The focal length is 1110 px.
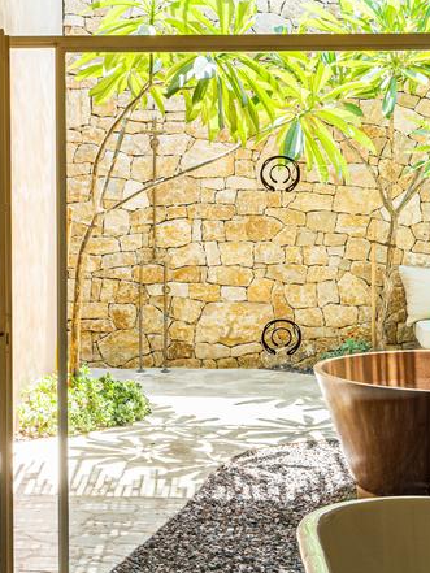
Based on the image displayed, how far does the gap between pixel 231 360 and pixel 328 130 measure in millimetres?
912

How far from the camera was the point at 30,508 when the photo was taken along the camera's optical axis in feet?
15.9

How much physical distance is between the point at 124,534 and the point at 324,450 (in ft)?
2.64

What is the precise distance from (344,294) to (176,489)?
95 cm

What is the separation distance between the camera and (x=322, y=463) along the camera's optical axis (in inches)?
160

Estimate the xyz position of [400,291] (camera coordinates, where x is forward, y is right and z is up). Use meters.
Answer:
(4.05, 0.68, -0.02)

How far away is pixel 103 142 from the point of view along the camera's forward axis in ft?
13.1

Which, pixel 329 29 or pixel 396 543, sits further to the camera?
pixel 329 29

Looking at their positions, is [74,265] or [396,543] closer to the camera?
[396,543]

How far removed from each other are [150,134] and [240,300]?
2.26 feet

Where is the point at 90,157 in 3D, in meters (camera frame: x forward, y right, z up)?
(3.99, -0.45, 0.46)

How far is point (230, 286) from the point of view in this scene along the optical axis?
4041 mm

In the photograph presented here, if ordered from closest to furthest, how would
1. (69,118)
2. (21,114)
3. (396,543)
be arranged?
(396,543)
(69,118)
(21,114)

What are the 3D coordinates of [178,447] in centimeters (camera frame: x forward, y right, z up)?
(410, -13, -59)

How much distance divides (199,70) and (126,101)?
11.5 inches

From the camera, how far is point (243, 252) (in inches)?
159

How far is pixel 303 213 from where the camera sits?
403cm

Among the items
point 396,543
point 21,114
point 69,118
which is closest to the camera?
point 396,543

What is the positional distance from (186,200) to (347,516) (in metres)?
1.40

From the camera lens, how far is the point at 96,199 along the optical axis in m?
4.01

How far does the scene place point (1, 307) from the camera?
3.66 metres

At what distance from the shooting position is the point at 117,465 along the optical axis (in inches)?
162
